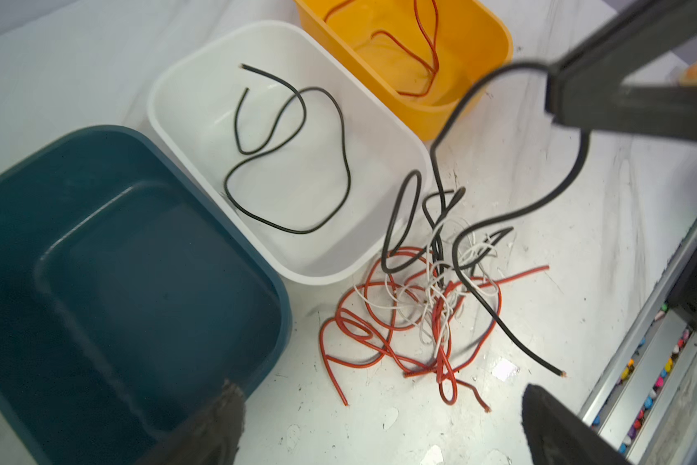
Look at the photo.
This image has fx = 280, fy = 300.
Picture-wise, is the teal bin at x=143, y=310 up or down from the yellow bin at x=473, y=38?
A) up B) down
B) down
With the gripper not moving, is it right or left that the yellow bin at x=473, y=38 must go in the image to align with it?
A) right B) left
B) left
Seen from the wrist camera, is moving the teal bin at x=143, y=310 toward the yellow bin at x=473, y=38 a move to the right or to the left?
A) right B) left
A) right
